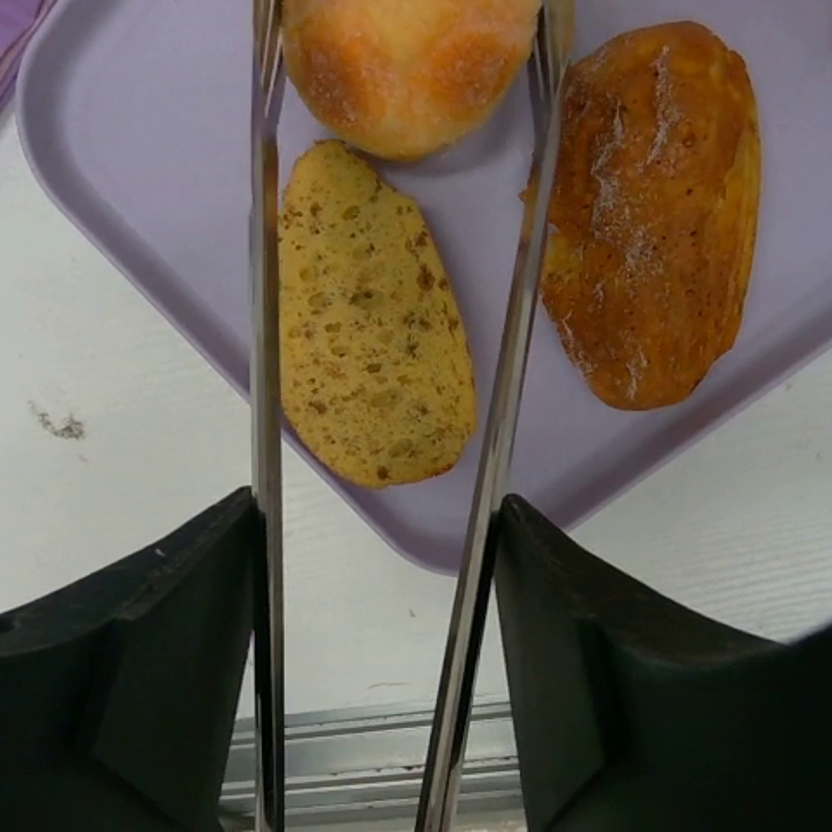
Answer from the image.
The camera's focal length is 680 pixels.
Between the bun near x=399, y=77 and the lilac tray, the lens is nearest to the bun.
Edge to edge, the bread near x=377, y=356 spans 5.3 cm.
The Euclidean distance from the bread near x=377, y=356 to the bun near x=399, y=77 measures 7.4 cm.
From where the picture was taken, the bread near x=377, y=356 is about 19.9 cm away.
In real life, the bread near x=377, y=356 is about 9.3 cm long.
